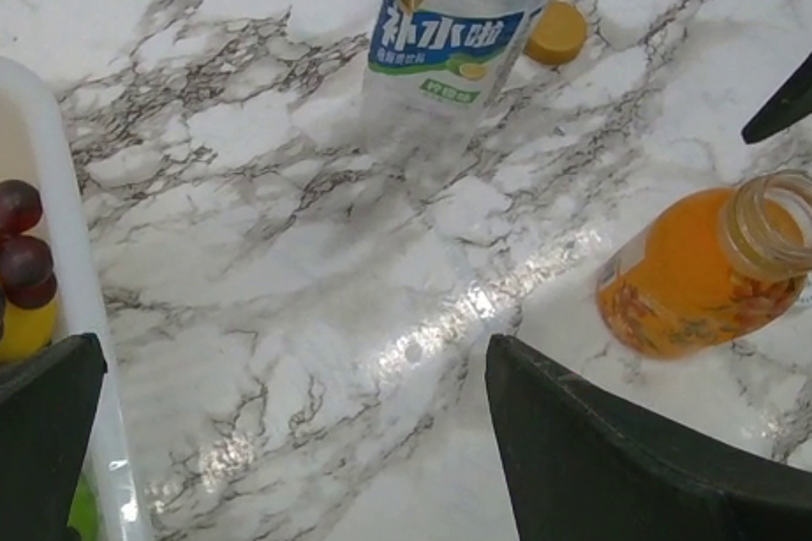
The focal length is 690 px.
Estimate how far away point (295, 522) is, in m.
0.316
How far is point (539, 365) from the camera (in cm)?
12.2
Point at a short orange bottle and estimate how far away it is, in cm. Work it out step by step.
Pixel: (724, 261)
Endpoints: (692, 196), (758, 328)
Size in pixels = √((758 - 692)² + (328 - 196)²) = 148 px
Physical size ≈ 6.3 cm
Depth = focal length · physical size / size in pixels = 690 · 6.3 / 148 = 29.4 cm
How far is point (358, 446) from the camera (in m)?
0.329
